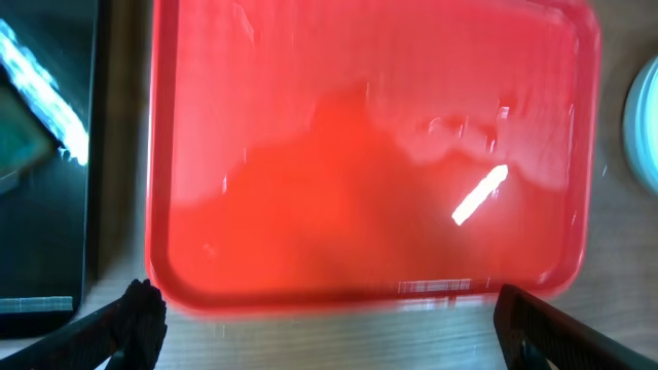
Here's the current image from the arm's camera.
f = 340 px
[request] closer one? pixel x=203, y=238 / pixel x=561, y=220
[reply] Pixel x=203, y=238
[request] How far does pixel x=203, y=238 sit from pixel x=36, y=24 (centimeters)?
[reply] 17.9 centimeters
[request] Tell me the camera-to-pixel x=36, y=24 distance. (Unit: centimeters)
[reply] 21.8 centimeters
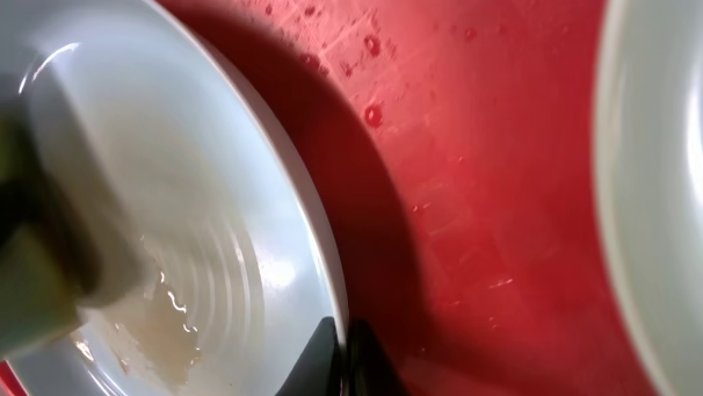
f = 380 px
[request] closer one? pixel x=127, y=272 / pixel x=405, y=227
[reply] Pixel x=405, y=227
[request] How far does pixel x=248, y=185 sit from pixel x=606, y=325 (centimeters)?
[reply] 8.6 centimeters
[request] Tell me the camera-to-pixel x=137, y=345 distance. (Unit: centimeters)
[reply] 13.5 centimeters
